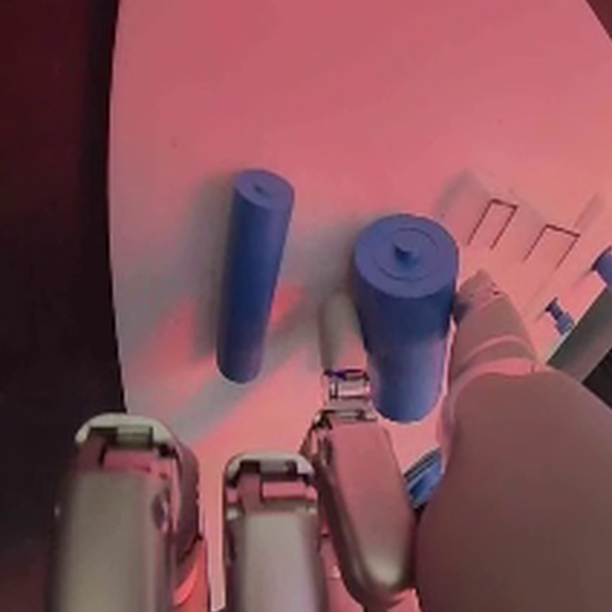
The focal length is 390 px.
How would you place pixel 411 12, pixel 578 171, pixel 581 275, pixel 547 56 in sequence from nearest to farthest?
1. pixel 411 12
2. pixel 547 56
3. pixel 578 171
4. pixel 581 275

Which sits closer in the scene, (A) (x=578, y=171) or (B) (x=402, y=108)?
(B) (x=402, y=108)

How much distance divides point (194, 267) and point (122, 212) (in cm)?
2.4

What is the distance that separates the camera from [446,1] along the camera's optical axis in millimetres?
90

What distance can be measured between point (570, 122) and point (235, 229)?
139 millimetres

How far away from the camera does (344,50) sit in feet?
0.294

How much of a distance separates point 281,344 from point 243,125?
0.068 meters

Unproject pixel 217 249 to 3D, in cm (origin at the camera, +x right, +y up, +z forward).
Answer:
(-2.4, 1.2, 10.7)

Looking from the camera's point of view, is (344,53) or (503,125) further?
(503,125)

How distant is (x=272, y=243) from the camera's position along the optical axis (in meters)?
0.094

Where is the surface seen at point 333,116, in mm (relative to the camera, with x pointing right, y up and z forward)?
(5, 39, 99)

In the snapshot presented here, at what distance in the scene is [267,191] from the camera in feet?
0.296

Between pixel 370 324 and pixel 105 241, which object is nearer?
pixel 105 241

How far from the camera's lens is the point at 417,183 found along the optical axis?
12.5cm

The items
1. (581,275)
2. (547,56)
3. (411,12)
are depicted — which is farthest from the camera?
(581,275)

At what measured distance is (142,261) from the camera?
0.323 ft

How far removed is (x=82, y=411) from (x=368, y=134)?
0.351 ft

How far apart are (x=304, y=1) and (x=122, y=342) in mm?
82

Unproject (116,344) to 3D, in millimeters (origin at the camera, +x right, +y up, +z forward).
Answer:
(-55, -7, 109)

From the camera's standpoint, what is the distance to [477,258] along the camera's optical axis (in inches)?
5.71

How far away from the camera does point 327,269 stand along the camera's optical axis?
0.428ft

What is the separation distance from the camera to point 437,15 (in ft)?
0.300

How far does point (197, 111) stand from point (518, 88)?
0.101 meters
